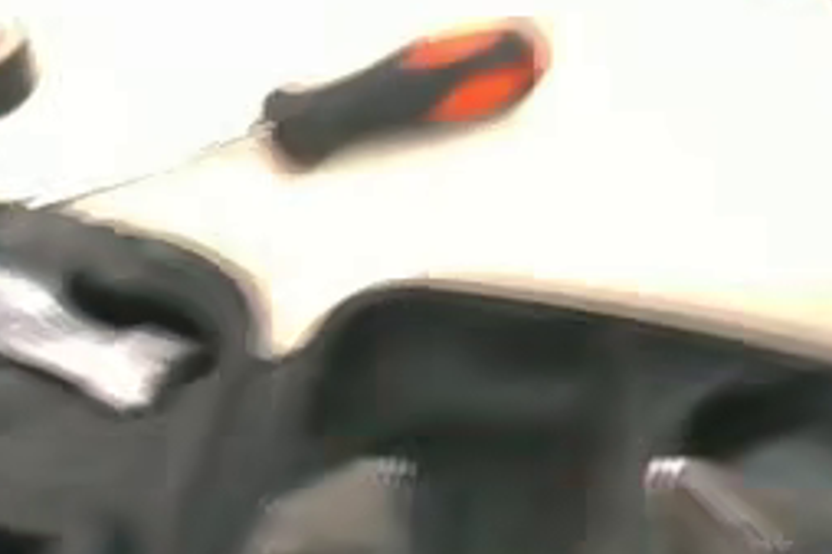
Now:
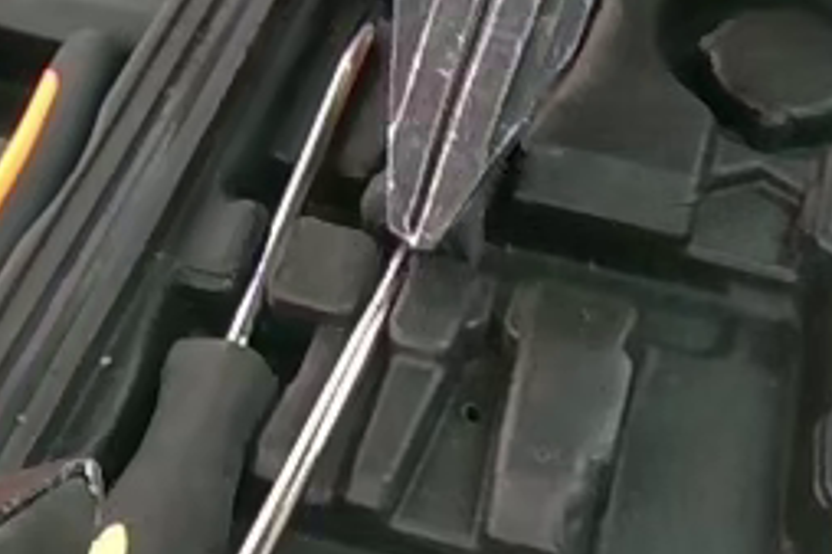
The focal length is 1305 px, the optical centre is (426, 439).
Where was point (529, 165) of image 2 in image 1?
out of view
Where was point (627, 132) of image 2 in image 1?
out of view
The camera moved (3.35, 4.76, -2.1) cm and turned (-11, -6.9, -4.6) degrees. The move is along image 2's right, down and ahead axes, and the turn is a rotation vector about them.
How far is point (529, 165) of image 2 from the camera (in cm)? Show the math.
In image 1: out of view, so can't triangulate
Estimated depth ~ 24.4 cm
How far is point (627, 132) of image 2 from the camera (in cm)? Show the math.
In image 1: out of view, so can't triangulate
Estimated depth ~ 24.5 cm
